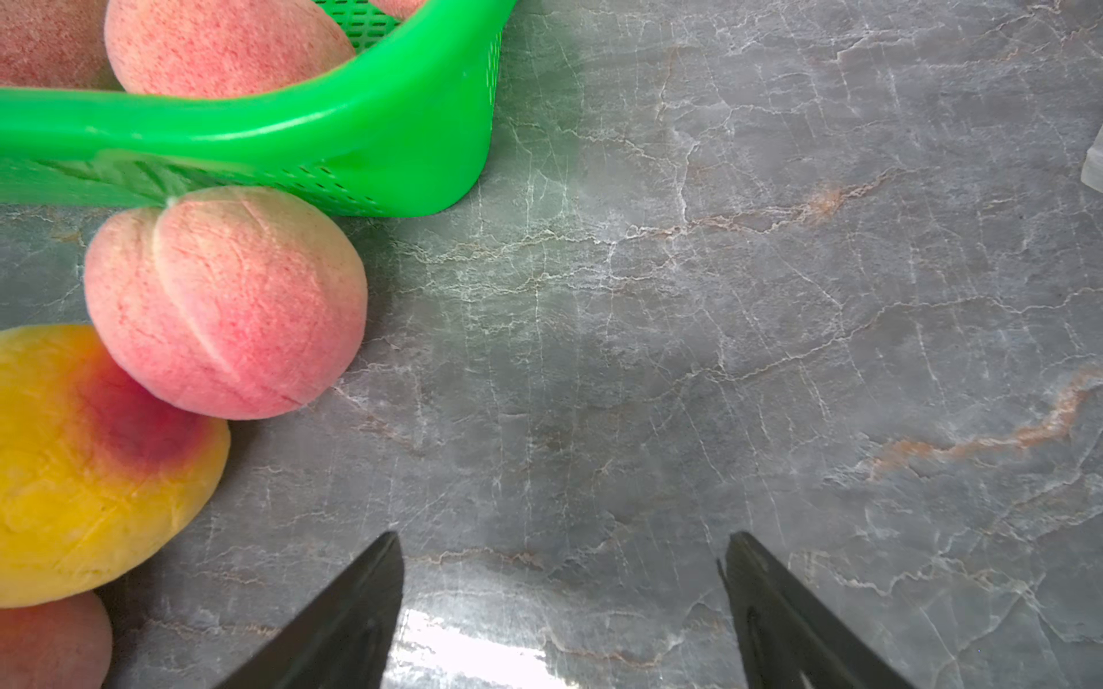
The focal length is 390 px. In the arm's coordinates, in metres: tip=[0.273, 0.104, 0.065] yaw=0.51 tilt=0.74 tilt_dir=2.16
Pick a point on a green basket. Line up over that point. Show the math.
Green basket: pixel (369, 139)
Spot straight below the gripper: (571, 520)
Error right in the picture ≈ -0.042 m
Error up in the picture ≈ 0.087 m
Picture right, in the arm's axes = (cos(yaw), sin(yaw)) = (cos(0.51), sin(0.51)) = (0.873, 0.488)
Picture up, in the arm's axes = (-sin(yaw), cos(yaw)) = (-0.488, 0.873)
Move = error right · picture right + error up · picture up = -0.042 · (0.873, 0.488) + 0.087 · (-0.488, 0.873) = (-0.079, 0.055) m
New position = tip + move = (0.273, 0.104) + (-0.079, 0.055) = (0.194, 0.159) m
Distance to move = √((-0.079)² + 0.055²) = 0.096 m
Lined up before the move (within 0.02 m)? 0.096 ≥ 0.02, so no
